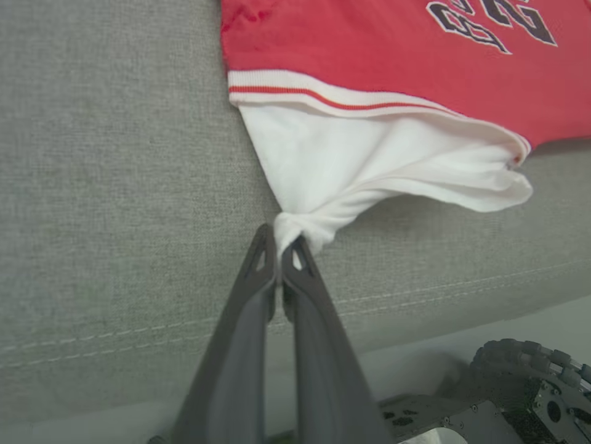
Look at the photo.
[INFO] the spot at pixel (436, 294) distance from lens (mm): 175
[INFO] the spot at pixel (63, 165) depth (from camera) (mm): 112
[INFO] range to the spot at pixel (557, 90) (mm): 236
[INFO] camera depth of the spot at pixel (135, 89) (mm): 128
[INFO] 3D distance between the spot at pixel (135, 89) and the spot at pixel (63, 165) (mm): 47
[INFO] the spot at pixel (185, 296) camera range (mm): 123
